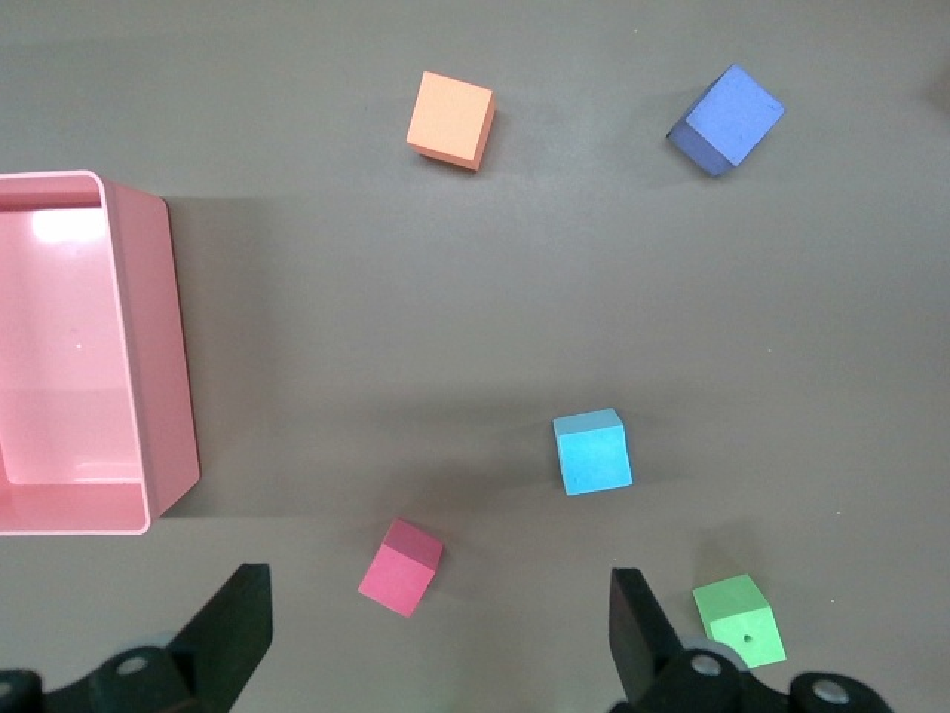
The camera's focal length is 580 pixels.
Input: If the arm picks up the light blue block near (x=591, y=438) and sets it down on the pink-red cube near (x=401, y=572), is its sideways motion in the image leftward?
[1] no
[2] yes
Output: 2
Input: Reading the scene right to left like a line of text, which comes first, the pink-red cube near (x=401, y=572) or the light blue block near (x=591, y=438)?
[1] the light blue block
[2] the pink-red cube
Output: 1
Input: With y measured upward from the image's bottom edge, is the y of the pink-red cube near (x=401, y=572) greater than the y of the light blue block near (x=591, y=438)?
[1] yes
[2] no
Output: 2
